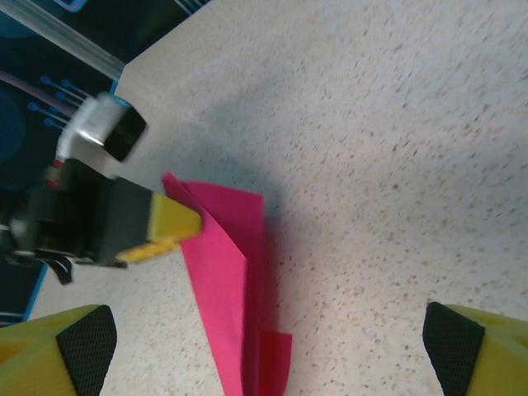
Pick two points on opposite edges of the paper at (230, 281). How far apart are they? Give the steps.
Physical size ≈ 5.5 cm
Opposite edges: (194, 292), (265, 272)
Apparent size = √((265 - 194)² + (292 - 272)²) = 74 px
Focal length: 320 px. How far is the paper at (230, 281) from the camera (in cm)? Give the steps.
Distance from the camera = focal length × physical size / apparent size = 320 × 5.5 / 74 = 23.8 cm
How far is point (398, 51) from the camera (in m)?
0.27
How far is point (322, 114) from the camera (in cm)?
30.4
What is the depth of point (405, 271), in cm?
20.7
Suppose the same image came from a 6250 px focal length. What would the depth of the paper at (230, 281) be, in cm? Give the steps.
Distance from the camera = focal length × physical size / apparent size = 6250 × 5.5 / 74 = 464.5 cm
